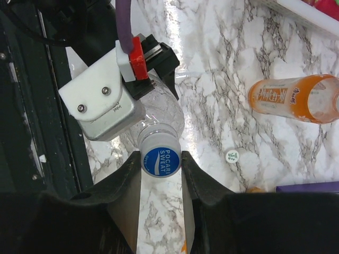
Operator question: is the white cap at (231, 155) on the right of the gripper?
yes
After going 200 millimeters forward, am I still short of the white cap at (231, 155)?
no
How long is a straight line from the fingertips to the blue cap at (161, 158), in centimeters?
0.8 centimeters
